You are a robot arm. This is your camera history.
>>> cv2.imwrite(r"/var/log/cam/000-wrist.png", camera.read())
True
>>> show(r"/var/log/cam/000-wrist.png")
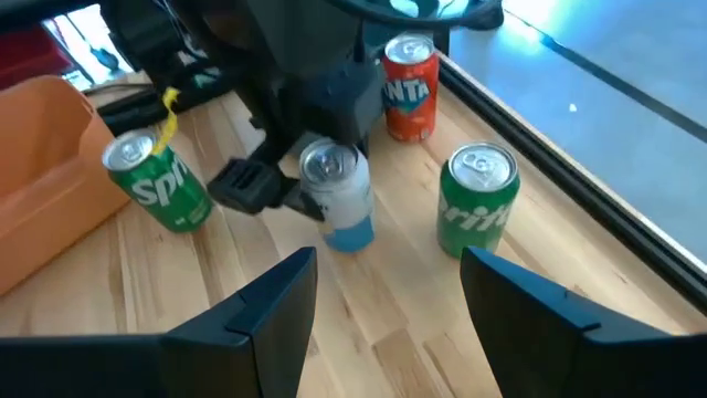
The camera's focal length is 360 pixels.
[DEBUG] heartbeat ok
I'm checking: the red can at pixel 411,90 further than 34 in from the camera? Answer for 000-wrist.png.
no

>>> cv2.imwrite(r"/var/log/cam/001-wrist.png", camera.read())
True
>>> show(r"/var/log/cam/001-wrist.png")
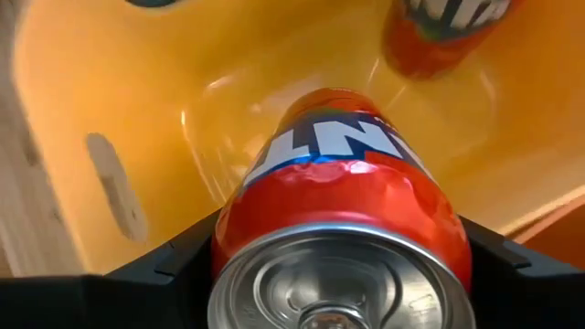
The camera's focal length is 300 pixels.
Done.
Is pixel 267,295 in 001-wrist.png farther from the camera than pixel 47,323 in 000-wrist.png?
no

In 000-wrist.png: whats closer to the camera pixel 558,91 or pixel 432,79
pixel 432,79

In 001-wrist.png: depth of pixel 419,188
approx. 2.5 in

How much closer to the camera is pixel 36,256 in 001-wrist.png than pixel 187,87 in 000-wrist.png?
13.2 in

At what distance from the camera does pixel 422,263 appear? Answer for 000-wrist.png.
approx. 15.0 in

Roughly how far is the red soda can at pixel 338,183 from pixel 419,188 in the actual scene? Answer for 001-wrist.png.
approx. 0.7 in

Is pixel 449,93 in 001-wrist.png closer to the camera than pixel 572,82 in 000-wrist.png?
yes

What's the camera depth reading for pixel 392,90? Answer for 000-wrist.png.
approx. 16.3 in

